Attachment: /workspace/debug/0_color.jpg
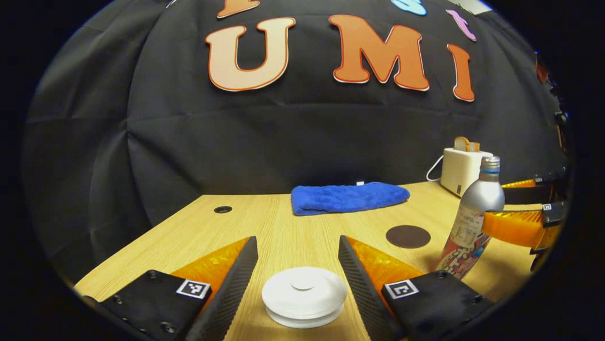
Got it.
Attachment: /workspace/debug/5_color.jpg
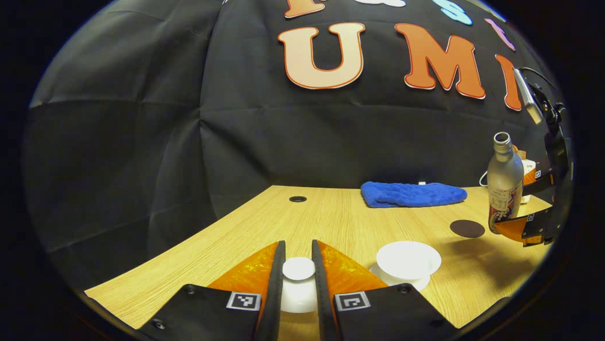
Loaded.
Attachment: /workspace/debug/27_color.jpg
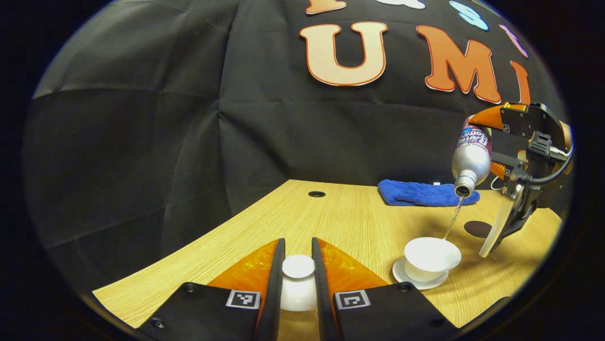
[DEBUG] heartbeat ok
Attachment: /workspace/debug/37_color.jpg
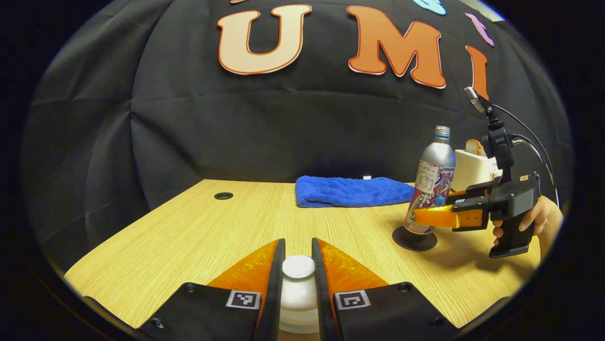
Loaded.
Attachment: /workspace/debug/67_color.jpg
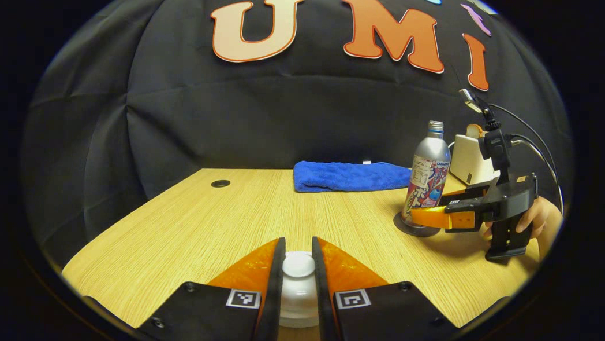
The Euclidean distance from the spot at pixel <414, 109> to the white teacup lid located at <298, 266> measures 60.2 cm.
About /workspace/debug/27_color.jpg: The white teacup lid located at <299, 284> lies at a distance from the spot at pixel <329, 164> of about 60.4 cm.
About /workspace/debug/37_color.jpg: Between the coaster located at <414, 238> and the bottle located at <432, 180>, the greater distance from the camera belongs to the coaster.
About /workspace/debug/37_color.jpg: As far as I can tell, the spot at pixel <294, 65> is 46.3 cm from the camera.
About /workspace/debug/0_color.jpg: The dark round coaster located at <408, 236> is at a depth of 30.1 cm.
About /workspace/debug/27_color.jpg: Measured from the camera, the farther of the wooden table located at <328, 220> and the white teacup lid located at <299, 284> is the wooden table.
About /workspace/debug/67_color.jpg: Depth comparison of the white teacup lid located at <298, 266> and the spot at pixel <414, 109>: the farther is the spot at pixel <414, 109>.
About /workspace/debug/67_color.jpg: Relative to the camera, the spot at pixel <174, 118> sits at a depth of 49.0 cm.
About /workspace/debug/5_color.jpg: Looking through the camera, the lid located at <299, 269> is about 10.1 cm away.
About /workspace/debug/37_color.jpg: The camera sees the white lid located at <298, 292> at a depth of 8.6 cm.
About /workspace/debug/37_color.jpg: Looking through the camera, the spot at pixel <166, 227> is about 29.6 cm away.
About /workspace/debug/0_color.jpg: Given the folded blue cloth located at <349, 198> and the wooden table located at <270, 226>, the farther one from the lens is the folded blue cloth.
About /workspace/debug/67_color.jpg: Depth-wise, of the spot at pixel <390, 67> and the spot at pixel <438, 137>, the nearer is the spot at pixel <438, 137>.
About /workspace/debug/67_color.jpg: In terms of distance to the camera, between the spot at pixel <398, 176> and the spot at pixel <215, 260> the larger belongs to the spot at pixel <398, 176>.
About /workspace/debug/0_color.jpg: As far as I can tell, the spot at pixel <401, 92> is 49.9 cm from the camera.
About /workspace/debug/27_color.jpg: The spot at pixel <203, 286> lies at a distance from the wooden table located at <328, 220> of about 37.2 cm.
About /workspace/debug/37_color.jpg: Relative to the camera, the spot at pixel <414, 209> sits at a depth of 26.3 cm.
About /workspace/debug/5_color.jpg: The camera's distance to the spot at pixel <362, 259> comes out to 26.1 cm.
